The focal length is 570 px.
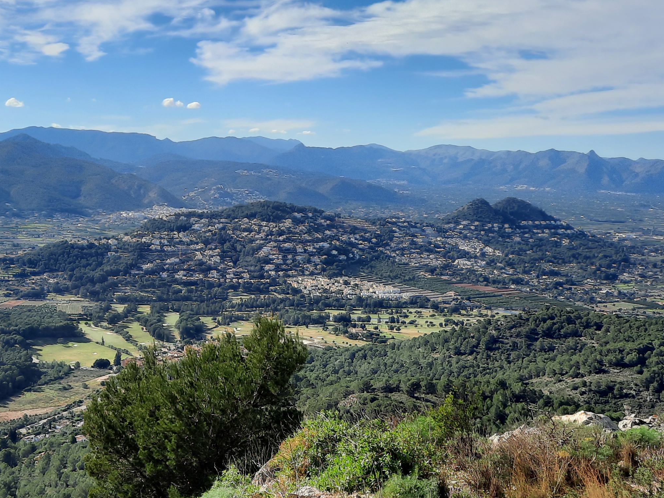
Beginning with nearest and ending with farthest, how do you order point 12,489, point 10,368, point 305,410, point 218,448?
point 218,448 → point 305,410 → point 12,489 → point 10,368

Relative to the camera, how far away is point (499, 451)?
8.55 meters

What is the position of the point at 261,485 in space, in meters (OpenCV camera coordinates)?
(-1.07, 3.54, 8.03)

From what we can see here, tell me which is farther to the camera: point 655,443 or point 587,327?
point 587,327

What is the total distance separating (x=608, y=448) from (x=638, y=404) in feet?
116

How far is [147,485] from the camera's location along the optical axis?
11.9 meters

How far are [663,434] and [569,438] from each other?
2.62 metres

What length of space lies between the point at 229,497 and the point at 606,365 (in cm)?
5452

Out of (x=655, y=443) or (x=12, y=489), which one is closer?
(x=655, y=443)

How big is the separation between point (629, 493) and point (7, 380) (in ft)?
243

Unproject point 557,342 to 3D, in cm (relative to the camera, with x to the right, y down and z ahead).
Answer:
(2375, 1083, 6678)

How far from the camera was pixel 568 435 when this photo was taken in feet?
32.0

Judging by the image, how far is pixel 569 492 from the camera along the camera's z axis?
714 cm

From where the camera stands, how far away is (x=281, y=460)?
9051 mm

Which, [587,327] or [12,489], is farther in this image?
[587,327]

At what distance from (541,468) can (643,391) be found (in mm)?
43246

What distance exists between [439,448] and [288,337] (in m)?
6.44

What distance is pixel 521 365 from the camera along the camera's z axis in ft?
190

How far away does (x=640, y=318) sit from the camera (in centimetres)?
7522

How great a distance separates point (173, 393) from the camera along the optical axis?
12149mm

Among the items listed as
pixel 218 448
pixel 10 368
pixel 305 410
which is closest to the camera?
pixel 218 448

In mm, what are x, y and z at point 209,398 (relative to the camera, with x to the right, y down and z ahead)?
(-2849, 3447, 12278)

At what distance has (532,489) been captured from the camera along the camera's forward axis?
717 cm
